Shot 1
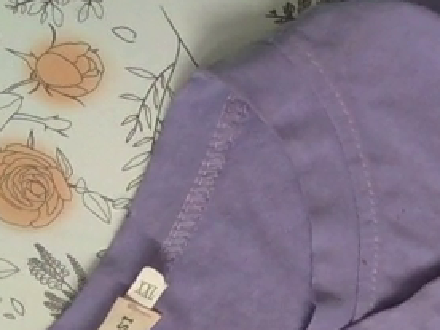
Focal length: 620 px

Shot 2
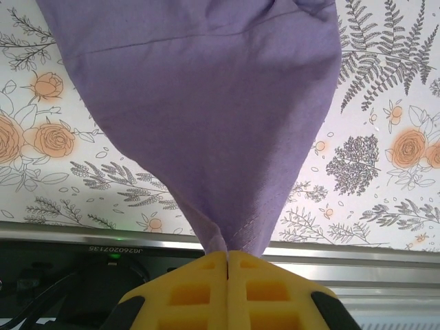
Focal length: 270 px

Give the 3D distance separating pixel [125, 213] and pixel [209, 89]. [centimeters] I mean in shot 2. Just about 12.6 cm.
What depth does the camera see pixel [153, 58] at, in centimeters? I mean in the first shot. Pixel [153, 58] sits about 19.8 cm away.
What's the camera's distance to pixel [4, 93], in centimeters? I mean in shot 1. The camera is 20.0 cm from pixel [4, 93].
